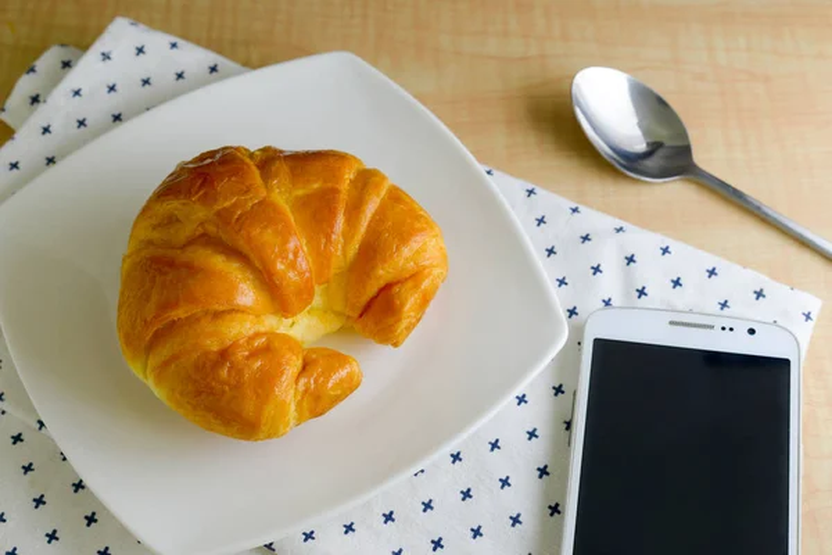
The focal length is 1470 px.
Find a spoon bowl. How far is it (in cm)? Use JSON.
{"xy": [631, 125], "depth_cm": 54.1}
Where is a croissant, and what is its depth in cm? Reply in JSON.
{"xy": [269, 283], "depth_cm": 44.7}
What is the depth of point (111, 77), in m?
0.548
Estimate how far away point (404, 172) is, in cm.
51.6
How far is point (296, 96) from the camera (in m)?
0.528
